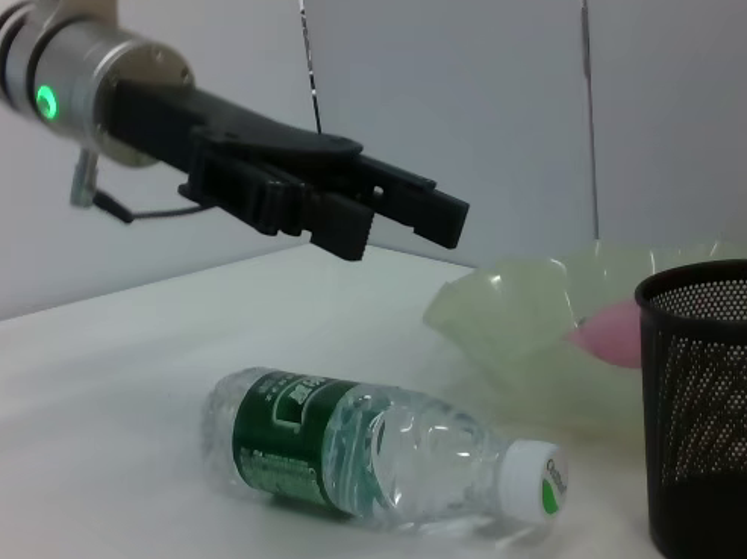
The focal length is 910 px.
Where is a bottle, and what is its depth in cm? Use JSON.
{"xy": [385, 455], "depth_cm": 38.9}
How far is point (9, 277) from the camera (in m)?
0.86
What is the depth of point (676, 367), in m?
0.33
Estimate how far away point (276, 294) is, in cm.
82.7
